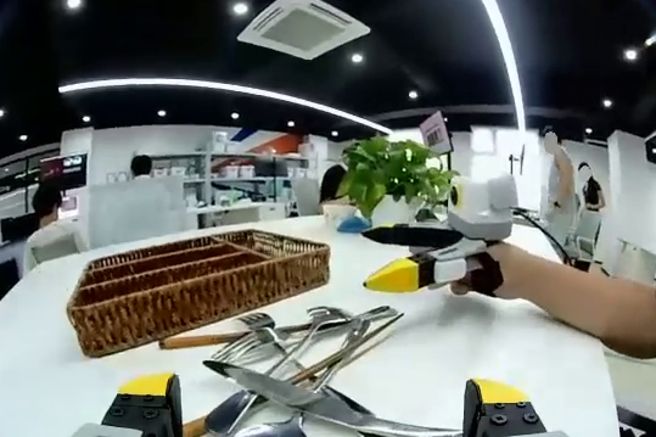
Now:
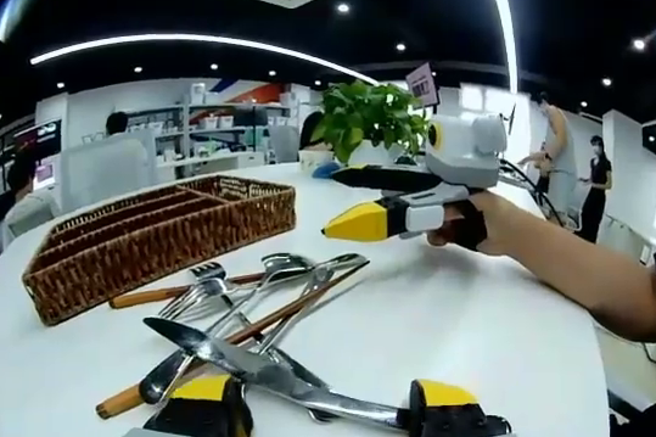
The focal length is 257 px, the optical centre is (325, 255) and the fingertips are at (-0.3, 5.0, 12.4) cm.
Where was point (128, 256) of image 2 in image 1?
[179, 302]
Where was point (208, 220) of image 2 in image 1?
[254, 275]
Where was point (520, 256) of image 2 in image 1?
[533, 297]
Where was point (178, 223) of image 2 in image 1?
[226, 276]
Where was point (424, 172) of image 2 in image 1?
[446, 229]
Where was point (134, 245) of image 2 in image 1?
[186, 293]
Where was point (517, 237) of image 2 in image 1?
[530, 280]
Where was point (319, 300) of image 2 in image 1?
[360, 347]
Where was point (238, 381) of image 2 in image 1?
[298, 414]
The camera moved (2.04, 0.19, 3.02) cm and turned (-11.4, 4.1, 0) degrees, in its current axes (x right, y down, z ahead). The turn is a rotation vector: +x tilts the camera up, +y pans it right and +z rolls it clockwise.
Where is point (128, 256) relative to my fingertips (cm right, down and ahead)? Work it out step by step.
In image 1: (179, 302)
Lens distortion: too large to triangulate
Estimated depth: about 18.3 cm
Right of the camera: about -17.9 cm
Down from the camera: about 0.0 cm
Offset = (right, down, depth) - fingertips = (-17.9, 0.0, 18.3) - (-0.3, 5.0, 12.4) = (-17.6, -5.0, 5.9) cm
Between the fingers? no
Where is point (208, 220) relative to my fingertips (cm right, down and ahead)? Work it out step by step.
In image 1: (254, 275)
Lens distortion: too large to triangulate
Estimated depth: about 24.1 cm
Right of the camera: about -11.9 cm
Down from the camera: about -3.6 cm
Offset = (right, down, depth) - fingertips = (-11.9, -3.6, 24.1) - (-0.3, 5.0, 12.4) = (-11.6, -8.6, 11.7) cm
Between the fingers? no
